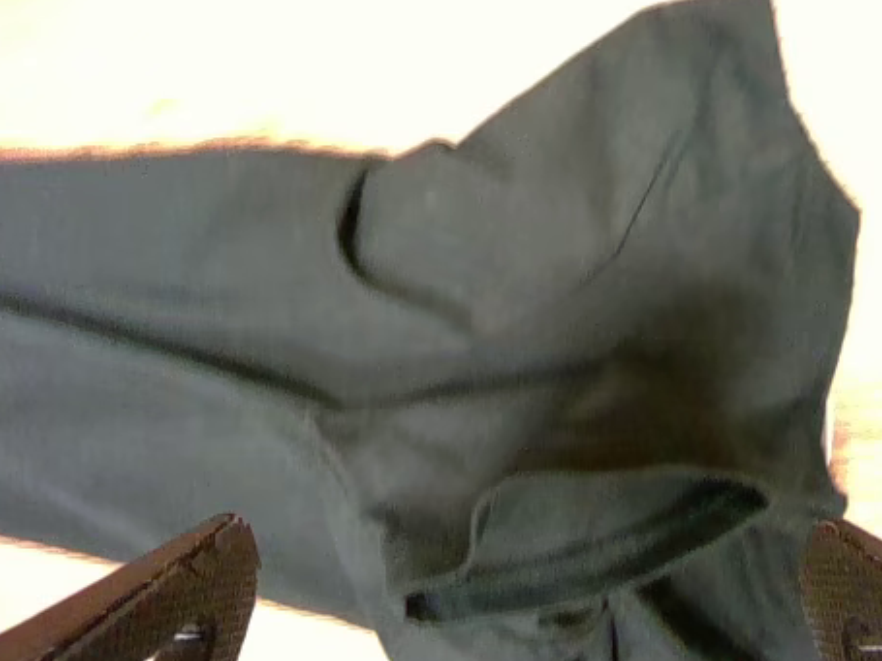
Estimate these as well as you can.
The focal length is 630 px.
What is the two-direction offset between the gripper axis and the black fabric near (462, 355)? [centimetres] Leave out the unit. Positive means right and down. -2.9, 5.7
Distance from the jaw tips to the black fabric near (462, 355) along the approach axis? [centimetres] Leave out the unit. 17.1
